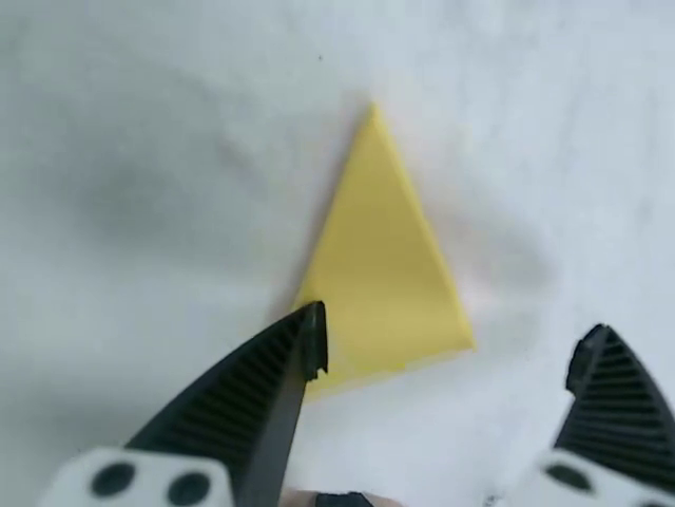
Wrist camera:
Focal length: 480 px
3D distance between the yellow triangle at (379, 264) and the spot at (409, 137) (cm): 3
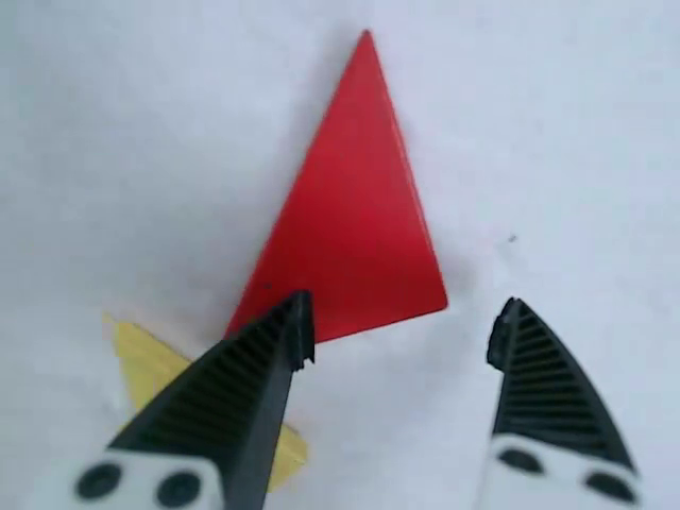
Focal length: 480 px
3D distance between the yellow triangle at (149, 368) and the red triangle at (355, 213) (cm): 8
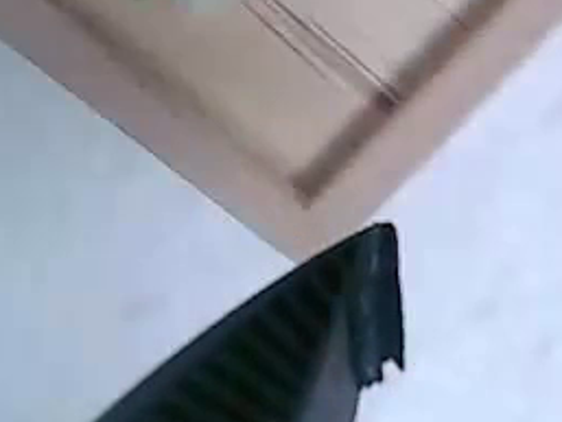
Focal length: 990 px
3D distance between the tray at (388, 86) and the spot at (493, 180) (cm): 3
